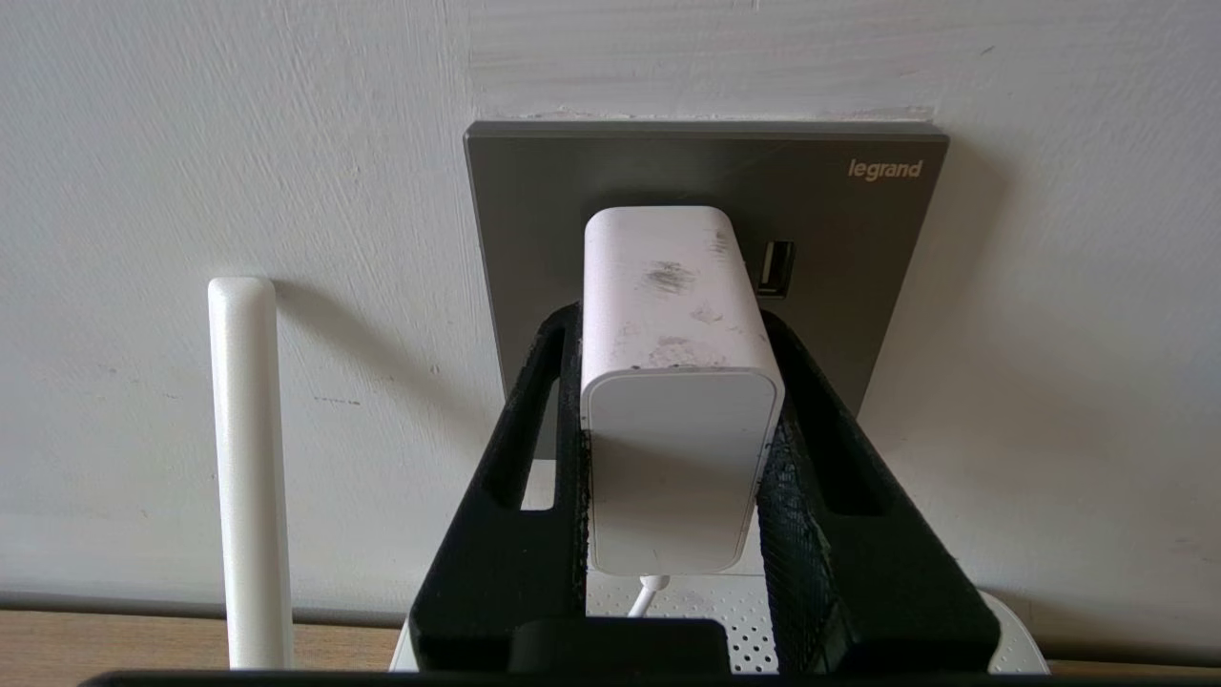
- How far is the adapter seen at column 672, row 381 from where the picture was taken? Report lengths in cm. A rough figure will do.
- Around 9 centimeters.
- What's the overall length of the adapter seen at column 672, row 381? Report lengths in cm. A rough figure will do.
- Around 7 centimeters.
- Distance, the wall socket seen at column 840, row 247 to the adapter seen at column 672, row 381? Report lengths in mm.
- Around 57 millimeters.
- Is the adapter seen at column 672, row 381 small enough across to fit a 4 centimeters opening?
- Yes.
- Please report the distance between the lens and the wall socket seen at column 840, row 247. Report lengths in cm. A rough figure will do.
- Around 12 centimeters.
